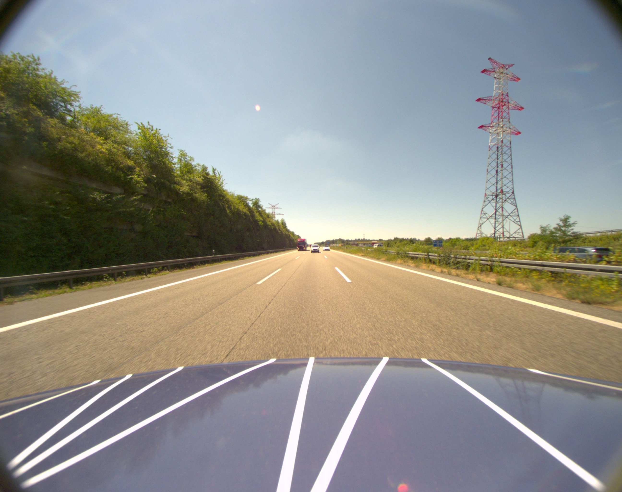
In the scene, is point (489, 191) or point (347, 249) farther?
point (489, 191)

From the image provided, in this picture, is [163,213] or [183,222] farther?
[183,222]

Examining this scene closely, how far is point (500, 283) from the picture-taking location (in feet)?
26.1

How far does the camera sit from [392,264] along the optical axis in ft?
56.4

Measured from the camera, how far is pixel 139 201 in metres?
16.8

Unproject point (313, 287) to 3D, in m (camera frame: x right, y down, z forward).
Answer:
(0.05, 1.54, 8.72)

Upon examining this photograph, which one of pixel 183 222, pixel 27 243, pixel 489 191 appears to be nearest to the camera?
pixel 27 243

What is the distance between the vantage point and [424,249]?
16.2 meters

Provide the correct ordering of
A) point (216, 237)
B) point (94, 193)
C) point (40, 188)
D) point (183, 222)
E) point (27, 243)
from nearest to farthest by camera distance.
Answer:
point (27, 243) → point (40, 188) → point (94, 193) → point (183, 222) → point (216, 237)

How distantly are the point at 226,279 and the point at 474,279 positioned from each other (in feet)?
38.0

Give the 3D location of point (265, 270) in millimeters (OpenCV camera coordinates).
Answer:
(-3302, 1520, 15310)

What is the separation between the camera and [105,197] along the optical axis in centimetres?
1348

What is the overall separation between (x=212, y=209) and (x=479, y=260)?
28.6 meters

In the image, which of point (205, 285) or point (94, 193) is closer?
point (205, 285)

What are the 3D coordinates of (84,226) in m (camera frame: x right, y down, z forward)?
(-12.49, -1.20, 11.99)

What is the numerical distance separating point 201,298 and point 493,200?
93111 millimetres

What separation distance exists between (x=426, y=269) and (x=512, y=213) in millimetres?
85515

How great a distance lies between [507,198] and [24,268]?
102643 mm

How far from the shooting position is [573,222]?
3287cm

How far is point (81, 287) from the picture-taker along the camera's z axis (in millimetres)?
9950

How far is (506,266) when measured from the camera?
8962 mm

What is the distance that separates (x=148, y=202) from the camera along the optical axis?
58.4 ft

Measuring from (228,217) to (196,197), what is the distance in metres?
8.63
